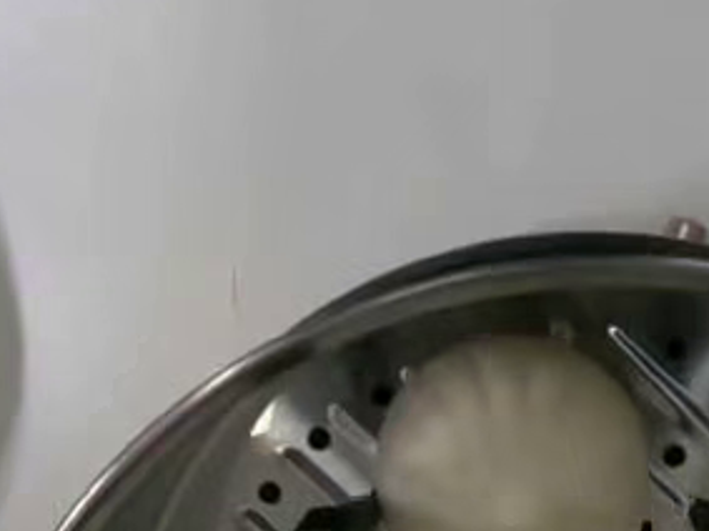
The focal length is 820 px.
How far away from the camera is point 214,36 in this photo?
0.393 metres

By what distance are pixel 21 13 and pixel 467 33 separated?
20.1 centimetres

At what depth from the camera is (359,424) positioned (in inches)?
9.59

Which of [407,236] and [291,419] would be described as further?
[407,236]

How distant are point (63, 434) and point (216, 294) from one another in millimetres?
103

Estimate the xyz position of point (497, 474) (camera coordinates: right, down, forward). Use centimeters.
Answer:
(3.5, 5.1, 19.4)

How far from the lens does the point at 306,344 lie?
203mm

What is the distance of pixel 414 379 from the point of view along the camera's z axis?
0.747 ft

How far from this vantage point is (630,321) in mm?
226

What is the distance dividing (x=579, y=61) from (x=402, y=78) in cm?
8.1

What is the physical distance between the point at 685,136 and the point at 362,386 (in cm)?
21.0

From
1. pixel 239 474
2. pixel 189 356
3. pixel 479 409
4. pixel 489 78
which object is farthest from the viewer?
pixel 189 356

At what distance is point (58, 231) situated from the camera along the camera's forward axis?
1.355 ft

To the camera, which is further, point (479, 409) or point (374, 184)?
point (374, 184)

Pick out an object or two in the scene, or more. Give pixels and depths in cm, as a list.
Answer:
- steamed baozi (514, 472): 19.3 cm

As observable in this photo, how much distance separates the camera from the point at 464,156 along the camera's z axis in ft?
1.235

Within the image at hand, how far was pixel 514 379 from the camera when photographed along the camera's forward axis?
0.681 ft

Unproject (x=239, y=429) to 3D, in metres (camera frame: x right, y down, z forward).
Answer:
(-0.033, 0.048, 0.246)
